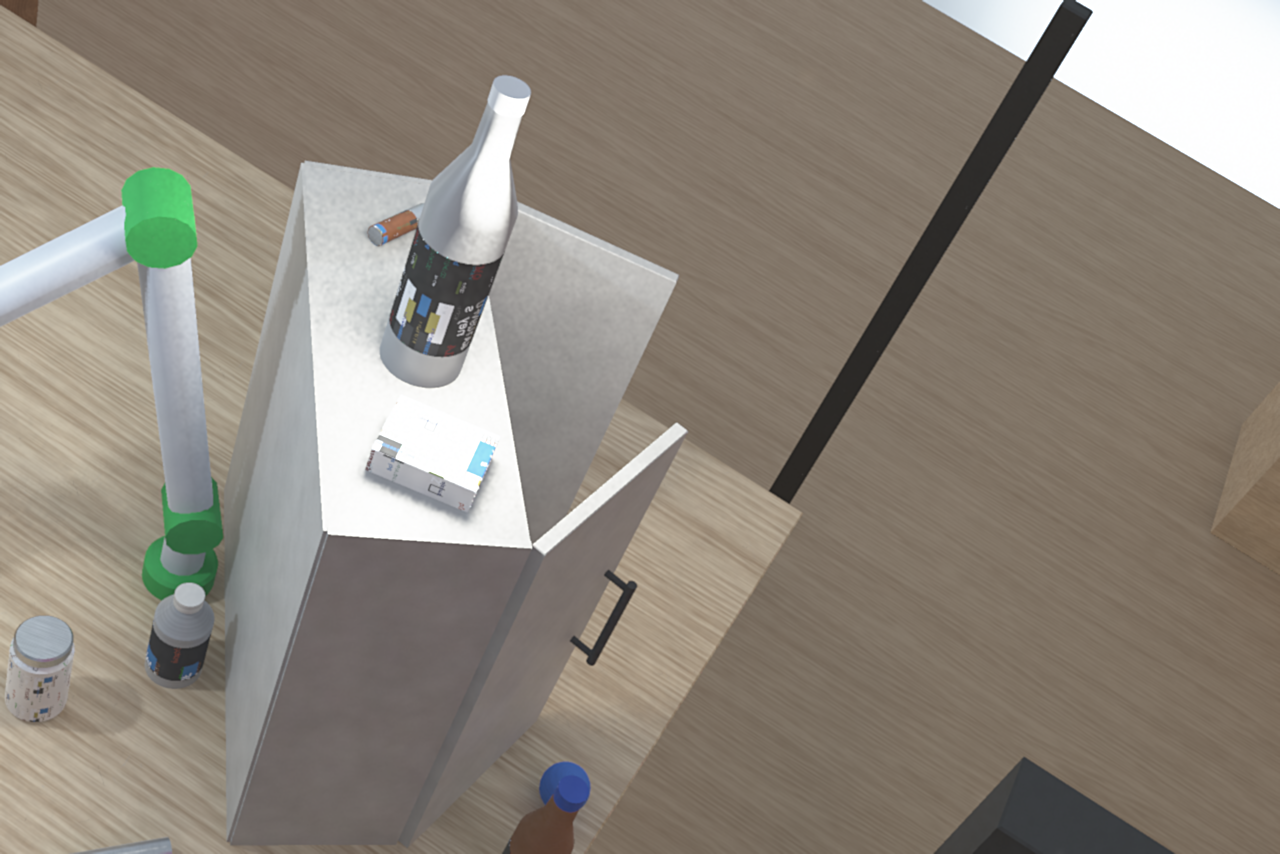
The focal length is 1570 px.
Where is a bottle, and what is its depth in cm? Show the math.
Position in the image: (179, 638)
Endpoints: (152, 628), (208, 642)
Size in pixels = √((208 - 152)² + (642 - 628)²) = 58 px
Actual size ≈ 5.9 cm
Depth = focal length · actual size / size in pixels = 1570 · 5.9 / 58 = 159.7 cm
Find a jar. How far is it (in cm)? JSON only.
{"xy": [39, 668], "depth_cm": 153.9}
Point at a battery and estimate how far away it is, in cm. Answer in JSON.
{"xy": [395, 225], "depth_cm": 150.2}
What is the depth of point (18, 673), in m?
1.544
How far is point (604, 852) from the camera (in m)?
2.793
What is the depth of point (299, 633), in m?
1.338
